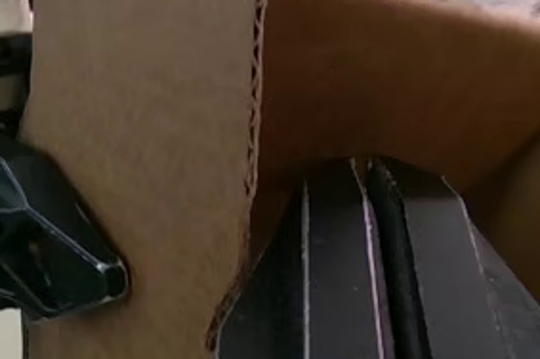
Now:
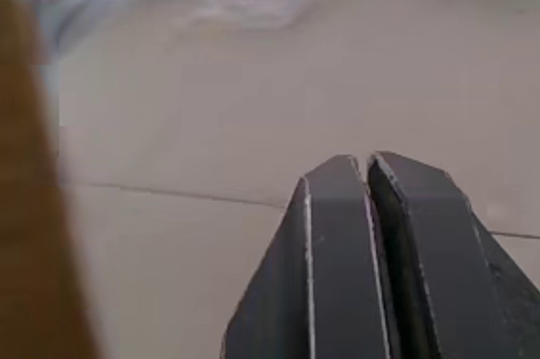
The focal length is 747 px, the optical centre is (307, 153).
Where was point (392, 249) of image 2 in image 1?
on the gripper
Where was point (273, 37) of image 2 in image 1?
out of view
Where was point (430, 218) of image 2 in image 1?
on the gripper
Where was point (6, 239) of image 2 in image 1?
moved
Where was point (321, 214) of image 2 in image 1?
on the gripper
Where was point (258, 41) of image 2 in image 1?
out of view
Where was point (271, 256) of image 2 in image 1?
on the gripper
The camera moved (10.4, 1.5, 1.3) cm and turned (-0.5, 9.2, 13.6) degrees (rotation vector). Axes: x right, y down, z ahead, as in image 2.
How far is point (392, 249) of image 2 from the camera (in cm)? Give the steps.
Match in image 1: it moves with the camera, so can't triangulate
Estimated depth ≈ 7.4 cm
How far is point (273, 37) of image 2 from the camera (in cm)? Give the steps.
Match in image 1: out of view, so can't triangulate
Estimated depth ≈ 48.1 cm
